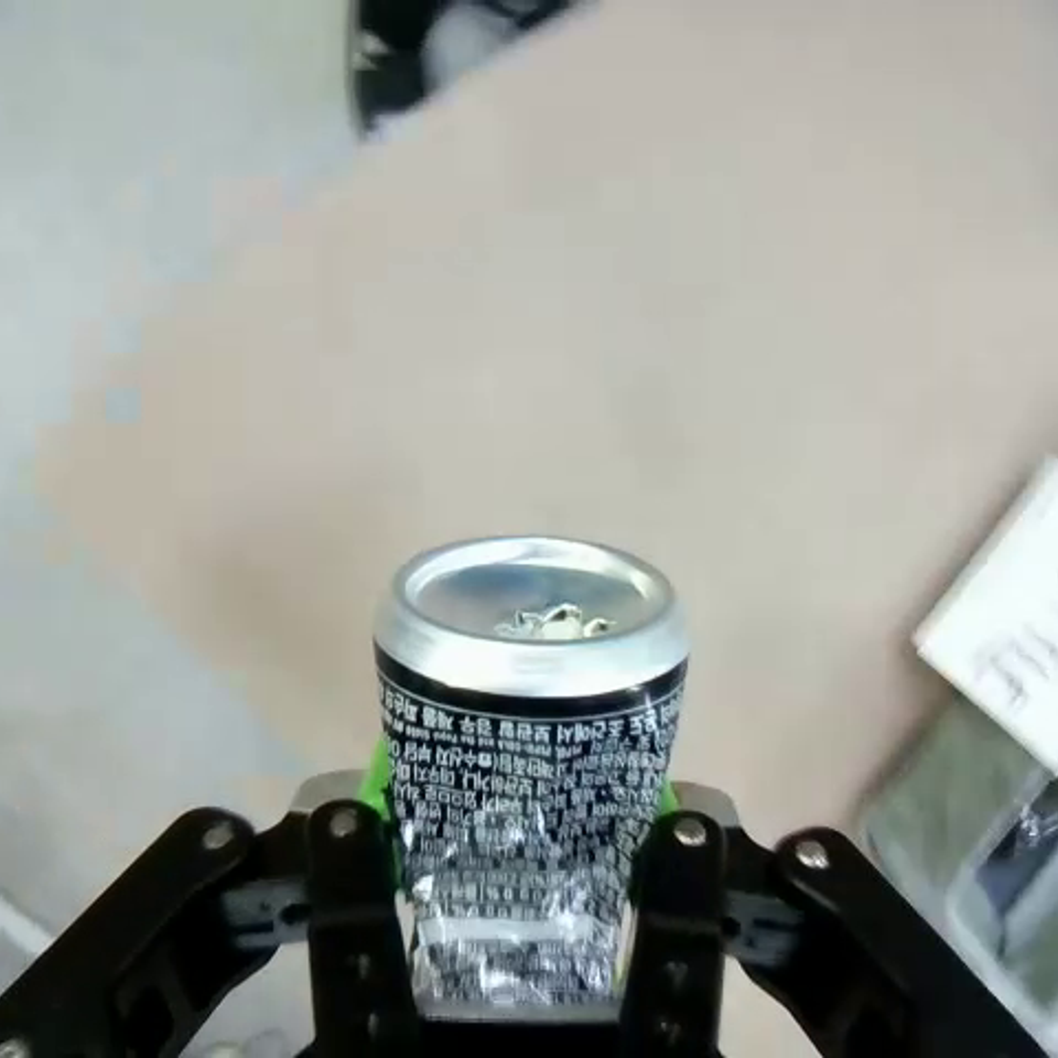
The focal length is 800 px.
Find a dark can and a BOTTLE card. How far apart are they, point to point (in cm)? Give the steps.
Dark can: at (525, 739), depth ~ 10.1 cm
BOTTLE card: at (1043, 640), depth ~ 29.3 cm
Gap in the image plane ~ 25.7 cm
Depth gap = 29.3 - 10.1 = 19.2 cm
Distance = sqrt(gap in the image plane**2 + depth gap**2) = sqrt(25.7**2 + 19.2**2) = 32.1 cm
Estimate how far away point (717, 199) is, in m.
0.275
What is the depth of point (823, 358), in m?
0.299
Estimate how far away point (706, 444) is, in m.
0.297
